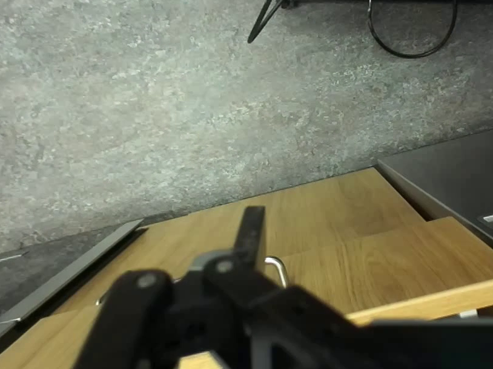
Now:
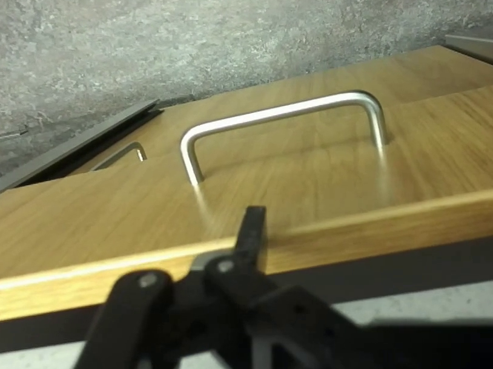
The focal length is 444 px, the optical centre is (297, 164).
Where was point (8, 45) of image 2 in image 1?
[12, 174]
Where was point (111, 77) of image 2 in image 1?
[101, 198]
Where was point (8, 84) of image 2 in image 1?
[9, 207]
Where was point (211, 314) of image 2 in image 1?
on the gripper
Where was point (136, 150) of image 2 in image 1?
hidden
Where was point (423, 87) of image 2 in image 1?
[348, 215]
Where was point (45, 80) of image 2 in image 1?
[43, 202]
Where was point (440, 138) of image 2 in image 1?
[318, 283]
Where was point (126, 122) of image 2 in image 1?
[117, 243]
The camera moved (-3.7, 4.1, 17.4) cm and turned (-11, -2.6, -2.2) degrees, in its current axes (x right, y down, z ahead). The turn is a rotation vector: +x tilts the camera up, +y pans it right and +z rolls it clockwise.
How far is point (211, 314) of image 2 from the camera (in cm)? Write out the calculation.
Same point in image 1: it moves with the camera, so can't triangulate
Estimated depth ≈ 11.4 cm
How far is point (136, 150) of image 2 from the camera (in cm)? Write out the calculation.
Same point in image 1: hidden, so can't triangulate
Estimated depth ≈ 46.7 cm
